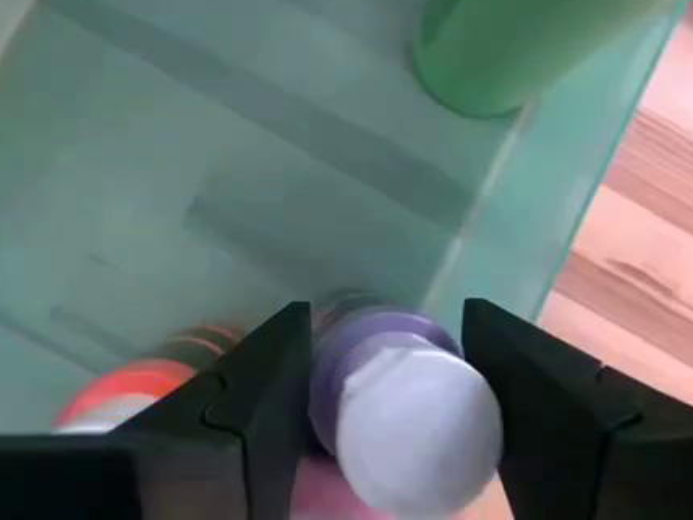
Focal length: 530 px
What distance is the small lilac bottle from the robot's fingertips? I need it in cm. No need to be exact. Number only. 3
